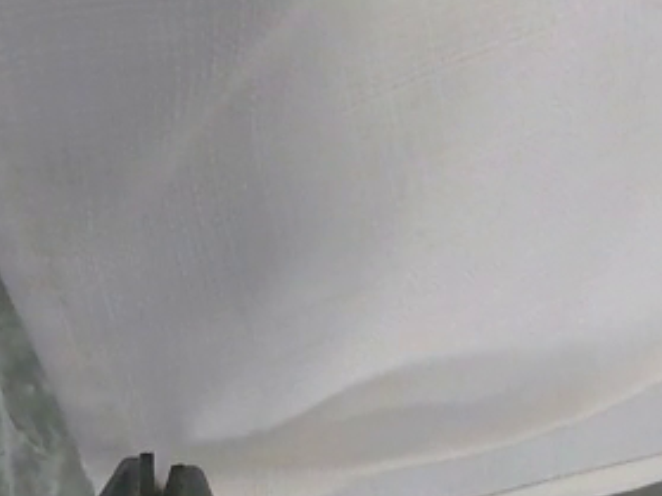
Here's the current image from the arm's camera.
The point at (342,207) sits 16.9 cm from the camera.
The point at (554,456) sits 22.5 cm from the camera.
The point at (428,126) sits 16.6 cm from the camera.
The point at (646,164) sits 18.3 cm from the camera.
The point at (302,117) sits 15.9 cm from the camera.
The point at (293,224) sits 16.9 cm from the camera.
